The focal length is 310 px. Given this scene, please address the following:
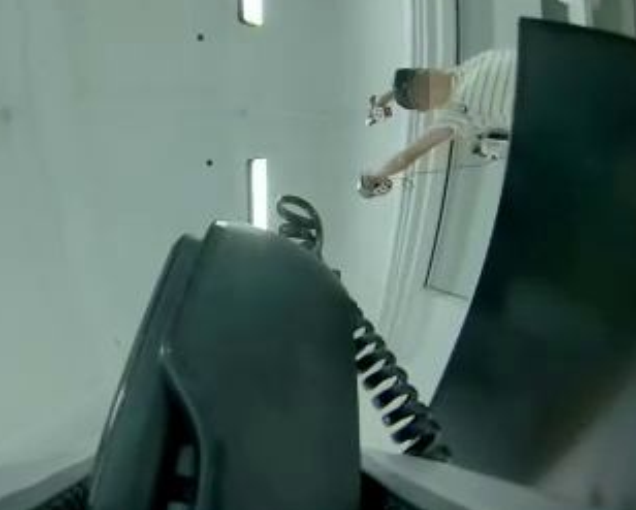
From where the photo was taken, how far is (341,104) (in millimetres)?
3349

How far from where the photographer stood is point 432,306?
3751 mm

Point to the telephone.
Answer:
(228, 484)

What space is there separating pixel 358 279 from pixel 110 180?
2.952 m

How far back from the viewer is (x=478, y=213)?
10.904 feet

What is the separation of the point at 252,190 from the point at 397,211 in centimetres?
160.4

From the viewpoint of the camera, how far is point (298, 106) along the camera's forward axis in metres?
3.472

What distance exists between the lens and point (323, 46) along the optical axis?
319.6cm

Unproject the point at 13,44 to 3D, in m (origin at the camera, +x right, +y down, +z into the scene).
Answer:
(-1.662, -1.394, 1.138)

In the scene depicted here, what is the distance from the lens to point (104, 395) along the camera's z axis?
2.161m

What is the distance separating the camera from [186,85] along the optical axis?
2294 millimetres

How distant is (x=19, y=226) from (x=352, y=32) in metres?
3.462

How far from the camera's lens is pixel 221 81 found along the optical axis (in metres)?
2.575

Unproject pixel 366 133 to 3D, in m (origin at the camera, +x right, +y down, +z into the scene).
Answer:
(0.539, -1.272, 3.351)

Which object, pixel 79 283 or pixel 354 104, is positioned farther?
pixel 354 104

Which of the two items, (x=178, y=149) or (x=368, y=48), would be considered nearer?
(x=178, y=149)

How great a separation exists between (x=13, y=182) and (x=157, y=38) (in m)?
1.524

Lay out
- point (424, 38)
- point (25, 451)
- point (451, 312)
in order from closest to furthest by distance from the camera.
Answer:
point (25, 451) → point (424, 38) → point (451, 312)
